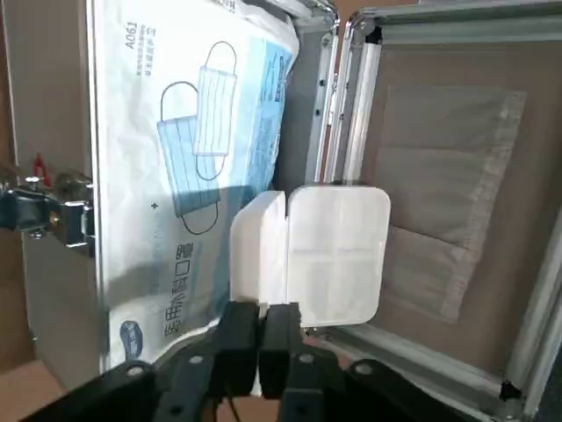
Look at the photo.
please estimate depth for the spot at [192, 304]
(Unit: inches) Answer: 9.2
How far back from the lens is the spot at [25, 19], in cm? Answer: 15.4
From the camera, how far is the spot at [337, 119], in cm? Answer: 24.6
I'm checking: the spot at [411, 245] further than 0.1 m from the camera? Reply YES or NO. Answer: YES
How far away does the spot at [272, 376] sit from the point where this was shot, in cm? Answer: 11.2
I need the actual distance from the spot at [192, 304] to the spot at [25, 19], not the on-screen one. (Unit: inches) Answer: 7.0
